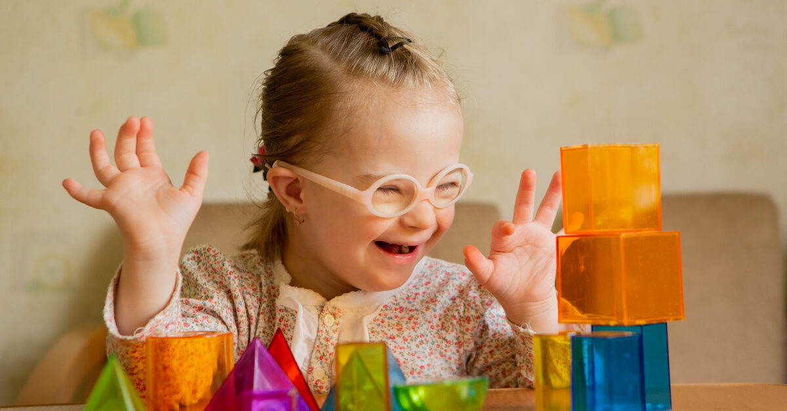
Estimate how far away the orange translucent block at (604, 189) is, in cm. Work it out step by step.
Edge pixels: (561, 188), (660, 188)
Actual size ≈ 6.2 cm
Size in the image = 660 - 561 = 99 px
Focal length ≈ 2100 px
Distance from the camera = focal length · actual size / size in the image = 2100 · 6.2 / 99 = 131.5 cm
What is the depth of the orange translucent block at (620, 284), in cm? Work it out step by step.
Edge pixels: (556, 281), (683, 281)
Actual size ≈ 8.0 cm
Size in the image = 683 - 556 = 127 px
Distance from the camera = focal length · actual size / size in the image = 2100 · 8.0 / 127 = 132.3 cm
